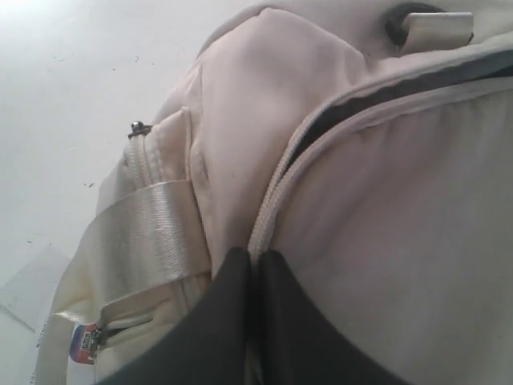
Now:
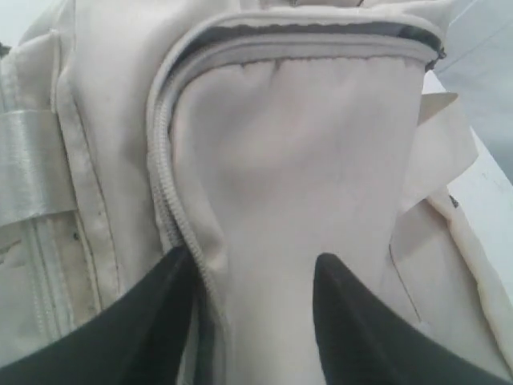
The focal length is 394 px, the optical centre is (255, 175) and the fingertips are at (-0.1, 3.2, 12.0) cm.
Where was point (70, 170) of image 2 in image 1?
[205, 232]
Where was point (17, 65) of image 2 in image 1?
[158, 141]
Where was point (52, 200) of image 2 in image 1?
[193, 262]
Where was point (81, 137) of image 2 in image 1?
[211, 202]
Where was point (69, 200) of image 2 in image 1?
[207, 261]
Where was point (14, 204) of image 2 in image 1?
[161, 267]
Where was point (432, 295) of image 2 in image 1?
out of view
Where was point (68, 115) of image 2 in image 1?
[200, 182]
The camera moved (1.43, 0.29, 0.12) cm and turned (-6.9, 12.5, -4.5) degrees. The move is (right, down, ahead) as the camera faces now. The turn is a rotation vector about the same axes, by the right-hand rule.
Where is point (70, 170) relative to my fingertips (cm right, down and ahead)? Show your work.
Same point in image 1: (205, 232)
Lens distortion: small
Corrected for the turn = (205, 232) rotated by (6.9, -12.5, 4.5) degrees = (112, 178)
Disparity in x = 112 - 70 = 42 px
Pixels from centre = 112 - 255 = -143 px
Depth = (focal length * move right - pixels from centre * move ahead) / disparity = (394 * 1.43 - (-143) * 0.12) / 42 = (563.42 - (-17.16)) / 42 = 580.58 / 42 = 13.8 cm
Right of the camera = (x - centre x) * depth / focal length = (70 - 255) * 13.8 / 394 = -6.5 cm
Down from the camera = (y - centre y) * depth / focal length = (170 - 175) * 13.8 / 394 = -0.2 cm
From the fingertips = (right, down, depth) - fingertips = (-6.5, -0.2, 13.8) - (-0.1, 3.2, 12.0) = (-6.4, -3.4, 1.8) cm
Would the fingertips close on that exact spot? no
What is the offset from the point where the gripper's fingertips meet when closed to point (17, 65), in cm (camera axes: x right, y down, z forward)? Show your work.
Same point in image 1: (158, 141)
Lens distortion: small
Corrected for the turn = (158, 141) rotated by (6.9, -12.5, 4.5) degrees = (62, 75)
Disparity in x = 62 - 17 = 45 px
Pixels from centre = 62 - 255 = -193 px
Depth = (focal length * move right - pixels from centre * move ahead) / disparity = (394 * 1.43 - (-193) * 0.12) / 45 = (563.42 - (-23.16)) / 45 = 586.58 / 45 = 13.0 cm
Right of the camera = (x - centre x) * depth / focal length = (17 - 255) * 13.0 / 394 = -7.9 cm
Down from the camera = (y - centre y) * depth / focal length = (65 - 175) * 13.0 / 394 = -3.6 cm
From the fingertips = (right, down, depth) - fingertips = (-7.9, -3.6, 13.0) - (-0.1, 3.2, 12.0) = (-7.8, -6.8, 1.0) cm
Would the fingertips close on that exact spot? no
